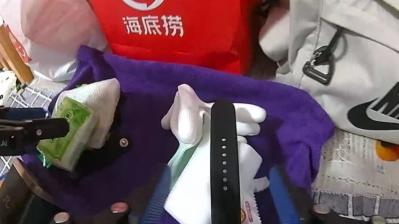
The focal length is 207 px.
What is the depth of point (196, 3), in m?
0.192
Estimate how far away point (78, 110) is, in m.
0.191
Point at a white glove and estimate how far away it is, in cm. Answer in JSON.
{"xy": [189, 115], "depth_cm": 17.9}
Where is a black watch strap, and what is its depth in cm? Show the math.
Pixel: (225, 175)
Opposite edges: (210, 182), (239, 182)
Size in the image = 239 - 210 = 29 px
True size: about 2.1 cm
Distance from the camera = focal length * true size / size in the image = 207 * 2.1 / 29 = 15.0 cm
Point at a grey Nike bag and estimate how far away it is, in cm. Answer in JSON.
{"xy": [367, 55], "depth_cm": 15.6}
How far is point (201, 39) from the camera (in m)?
0.225
